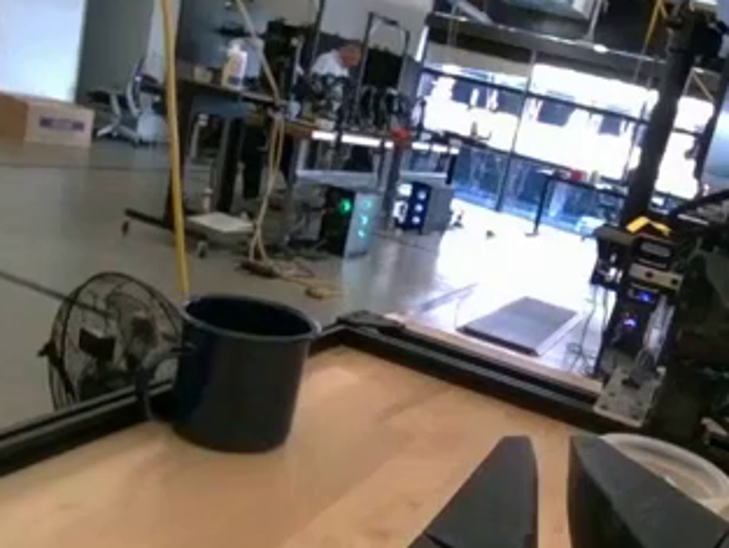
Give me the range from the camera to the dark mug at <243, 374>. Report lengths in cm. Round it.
Estimated at 53cm.

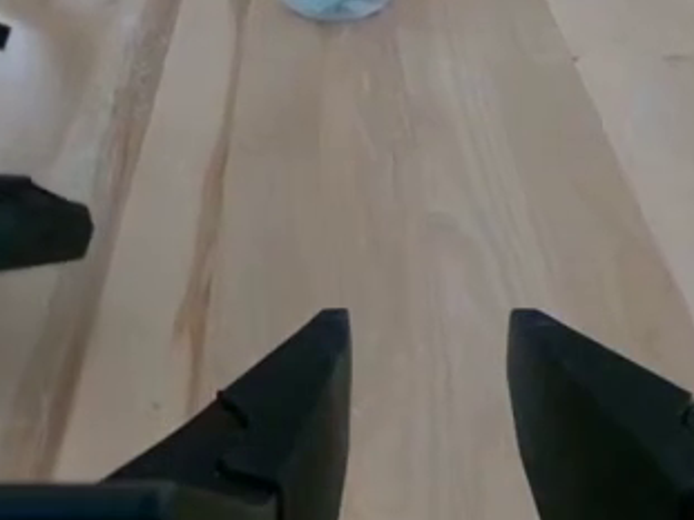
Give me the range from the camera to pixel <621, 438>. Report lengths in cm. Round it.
Estimated at 7cm.

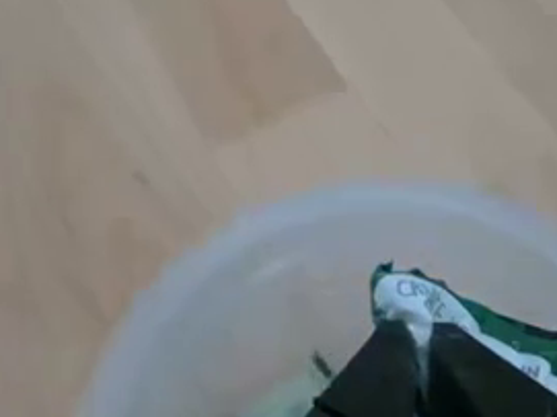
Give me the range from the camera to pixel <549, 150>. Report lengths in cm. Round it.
Estimated at 20cm.

